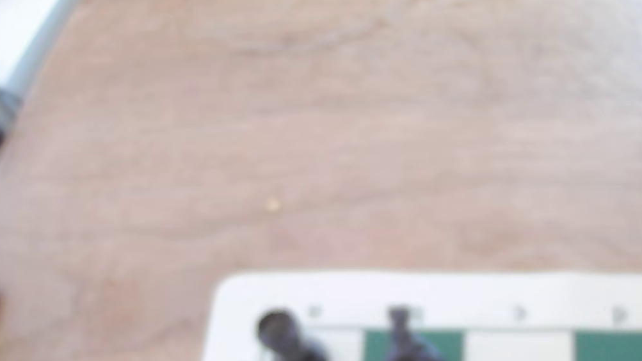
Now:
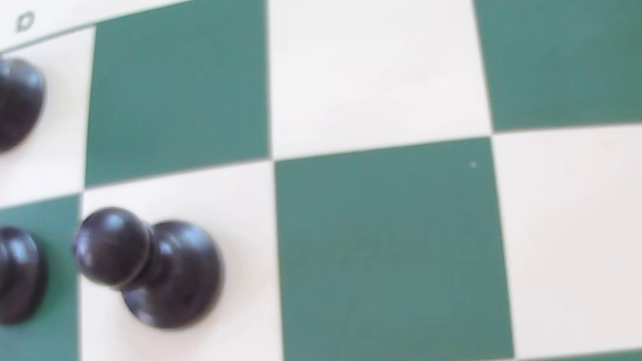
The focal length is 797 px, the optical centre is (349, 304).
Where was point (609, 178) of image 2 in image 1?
out of view
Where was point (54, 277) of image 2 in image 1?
out of view
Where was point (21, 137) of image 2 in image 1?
out of view
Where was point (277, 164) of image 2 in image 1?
out of view
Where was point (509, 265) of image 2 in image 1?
out of view
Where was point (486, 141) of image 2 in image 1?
out of view
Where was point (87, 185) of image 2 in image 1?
out of view
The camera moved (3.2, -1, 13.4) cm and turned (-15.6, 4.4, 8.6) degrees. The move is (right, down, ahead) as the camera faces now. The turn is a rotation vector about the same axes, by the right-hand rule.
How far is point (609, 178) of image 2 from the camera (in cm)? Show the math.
In image 1: out of view, so can't triangulate
Depth by eye ~ 12.5 cm
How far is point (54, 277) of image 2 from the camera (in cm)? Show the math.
In image 1: out of view, so can't triangulate
Depth by eye ~ 14.1 cm
